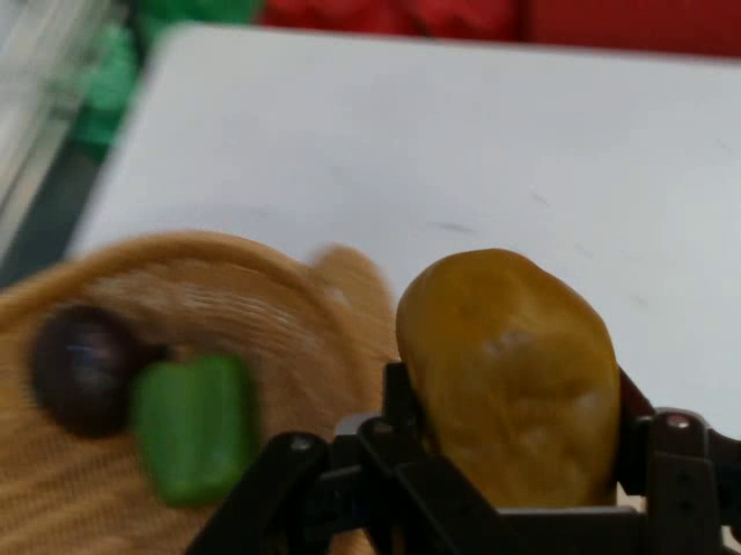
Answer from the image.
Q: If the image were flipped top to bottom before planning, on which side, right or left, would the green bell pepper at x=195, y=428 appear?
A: Left
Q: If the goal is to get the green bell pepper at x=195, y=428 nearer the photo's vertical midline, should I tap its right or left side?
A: Left
